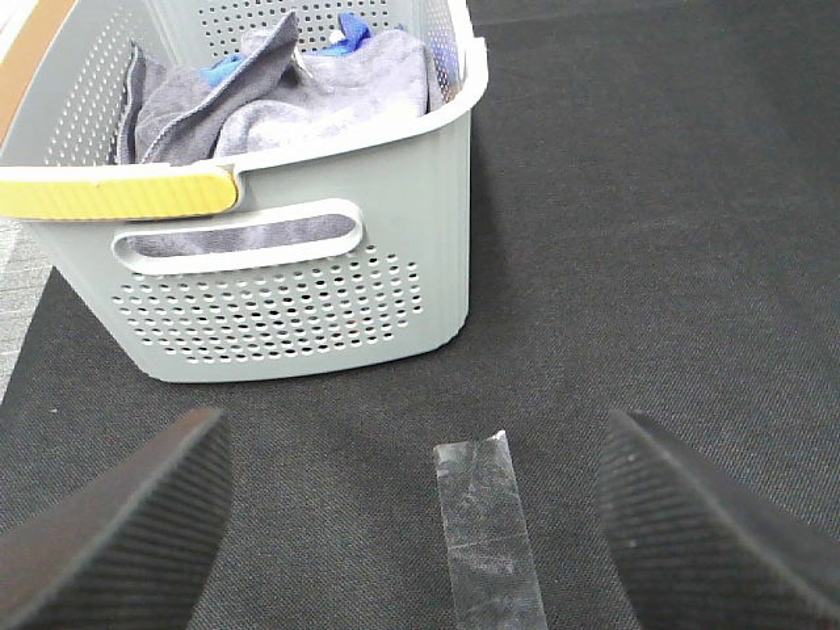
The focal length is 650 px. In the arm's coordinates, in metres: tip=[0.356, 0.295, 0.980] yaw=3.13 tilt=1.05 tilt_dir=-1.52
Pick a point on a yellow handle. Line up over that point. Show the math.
Yellow handle: at (120, 196)
Going straight down, the gripper lands: below the picture
Error right in the picture: about -0.136 m
Error up in the picture: about 0.159 m
Picture right, in the arm's axes = (cos(yaw), sin(yaw)) = (cos(3.13), sin(3.13)) = (-1.000, 0.012)
Picture up, in the arm's axes = (-sin(yaw), cos(yaw)) = (-0.012, -1.000)
Move = error right * picture right + error up * picture up = -0.136 * (-1.000, 0.012) + 0.159 * (-0.012, -1.000) = (0.134, -0.161) m
Target = tip + move = (0.356, 0.295) + (0.134, -0.161) = (0.490, 0.134) m
Length of the move = sqrt(0.134^2 + (-0.161)^2) = 0.209 m
Lined up before moving (within 0.02 m)? 0.209 >= 0.02, so no
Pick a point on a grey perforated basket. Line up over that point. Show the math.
Grey perforated basket: at (290, 290)
Going straight down, the gripper lands: below the picture
Error right in the picture: about -0.084 m
Error up in the picture: about 0.173 m
Picture right, in the arm's axes = (cos(yaw), sin(yaw)) = (cos(3.13), sin(3.13)) = (-1.000, 0.012)
Picture up, in the arm's axes = (-sin(yaw), cos(yaw)) = (-0.012, -1.000)
Move = error right * picture right + error up * picture up = -0.084 * (-1.000, 0.012) + 0.173 * (-0.012, -1.000) = (0.082, -0.174) m
Target = tip + move = (0.356, 0.295) + (0.082, -0.174) = (0.438, 0.121) m
Length of the move = sqrt(0.082^2 + (-0.174)^2) = 0.192 m
Lined up before moving (within 0.02 m)? 0.192 >= 0.02, so no
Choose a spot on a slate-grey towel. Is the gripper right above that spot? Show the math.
Slate-grey towel: at (316, 99)
Going straight down, the gripper lands: below the picture
Error right in the picture: about -0.090 m
Error up in the picture: about 0.367 m
Picture right, in the arm's axes = (cos(yaw), sin(yaw)) = (cos(3.13), sin(3.13)) = (-1.000, 0.012)
Picture up, in the arm's axes = (-sin(yaw), cos(yaw)) = (-0.012, -1.000)
Move = error right * picture right + error up * picture up = -0.090 * (-1.000, 0.012) + 0.367 * (-0.012, -1.000) = (0.086, -0.368) m
Target = tip + move = (0.356, 0.295) + (0.086, -0.368) = (0.442, -0.073) m
Length of the move = sqrt(0.086^2 + (-0.368)^2) = 0.378 m
Lined up (within 0.02 m)? 0.378 >= 0.02, so no
